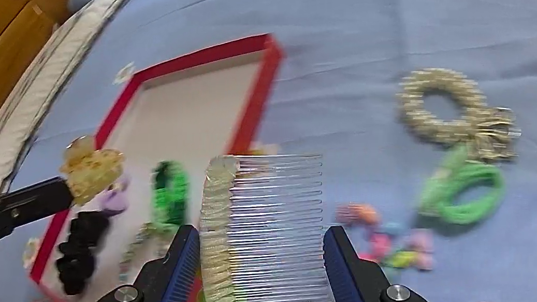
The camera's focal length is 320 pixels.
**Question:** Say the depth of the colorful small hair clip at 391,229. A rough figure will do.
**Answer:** approx. 16 cm

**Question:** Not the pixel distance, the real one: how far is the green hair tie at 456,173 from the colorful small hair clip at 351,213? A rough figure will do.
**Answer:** approx. 6 cm

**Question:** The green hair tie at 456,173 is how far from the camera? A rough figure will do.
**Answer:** approx. 14 cm

